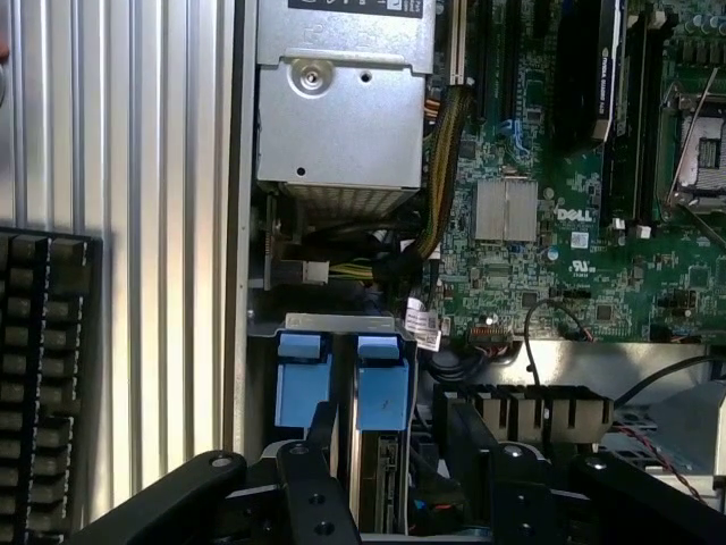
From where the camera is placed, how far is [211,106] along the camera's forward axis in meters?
0.333

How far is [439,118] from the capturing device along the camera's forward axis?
23.9cm

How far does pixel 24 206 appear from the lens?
1.066 ft

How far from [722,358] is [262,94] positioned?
1.284ft

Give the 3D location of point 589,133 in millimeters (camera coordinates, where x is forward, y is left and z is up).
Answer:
(260, -133, 85)

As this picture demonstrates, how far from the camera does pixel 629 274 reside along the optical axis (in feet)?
1.090

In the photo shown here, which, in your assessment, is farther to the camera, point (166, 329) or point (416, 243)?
point (166, 329)

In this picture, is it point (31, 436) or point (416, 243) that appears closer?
point (416, 243)

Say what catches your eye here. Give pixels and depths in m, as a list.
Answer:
- disk (381, 454): 0.195 m

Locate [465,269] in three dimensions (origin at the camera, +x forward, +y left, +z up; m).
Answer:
(0.325, -0.075, 0.006)

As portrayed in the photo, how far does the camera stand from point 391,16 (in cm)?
16.7

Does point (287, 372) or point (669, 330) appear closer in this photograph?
point (287, 372)

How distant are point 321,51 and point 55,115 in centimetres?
26.5

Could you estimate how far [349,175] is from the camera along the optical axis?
17.1 cm

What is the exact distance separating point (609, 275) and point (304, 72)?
275mm

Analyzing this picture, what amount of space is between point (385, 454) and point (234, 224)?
117 millimetres

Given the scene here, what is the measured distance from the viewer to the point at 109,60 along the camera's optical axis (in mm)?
325

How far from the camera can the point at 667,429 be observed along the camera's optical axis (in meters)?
0.294
